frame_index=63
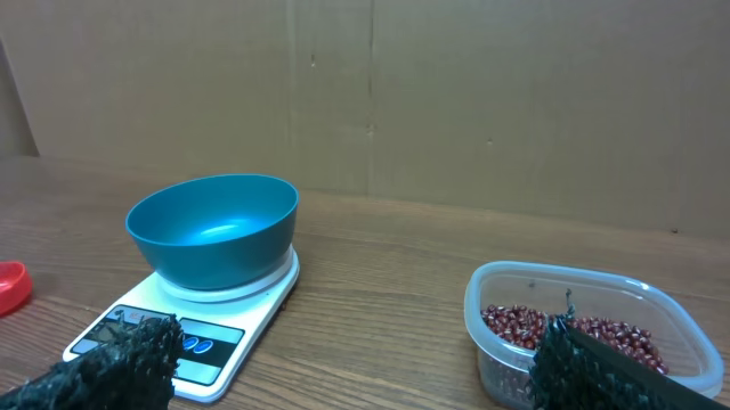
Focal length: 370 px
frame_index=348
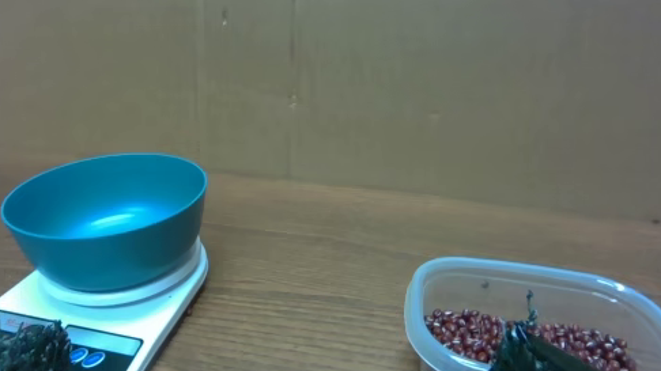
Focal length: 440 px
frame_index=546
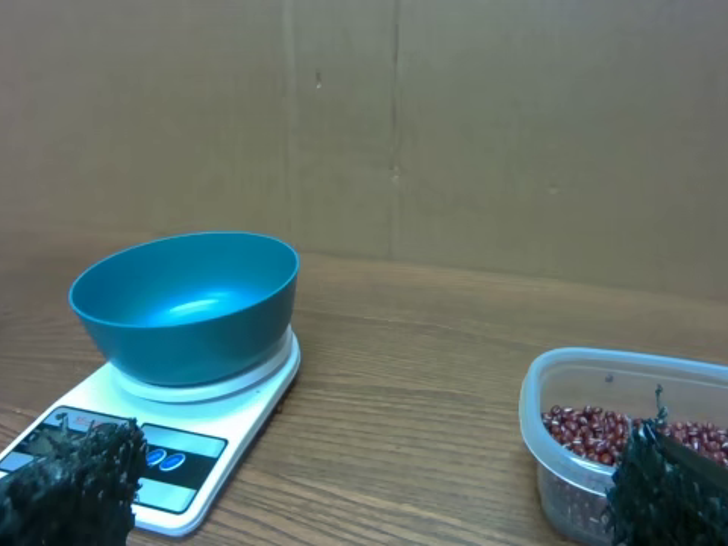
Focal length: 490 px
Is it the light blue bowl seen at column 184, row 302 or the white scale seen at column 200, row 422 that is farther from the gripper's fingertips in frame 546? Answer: The light blue bowl
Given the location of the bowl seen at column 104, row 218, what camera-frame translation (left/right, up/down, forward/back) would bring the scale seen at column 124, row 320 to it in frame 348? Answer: Left: 2.2in, up: 2.9in and forward: 4.0in
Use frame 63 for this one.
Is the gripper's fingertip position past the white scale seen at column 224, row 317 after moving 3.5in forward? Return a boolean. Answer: False
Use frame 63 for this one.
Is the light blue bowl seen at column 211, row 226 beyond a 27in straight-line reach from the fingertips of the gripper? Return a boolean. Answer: False
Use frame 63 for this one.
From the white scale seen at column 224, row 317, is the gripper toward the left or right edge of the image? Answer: Right
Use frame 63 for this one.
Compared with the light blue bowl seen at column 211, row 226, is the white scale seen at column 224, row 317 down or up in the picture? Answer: Down
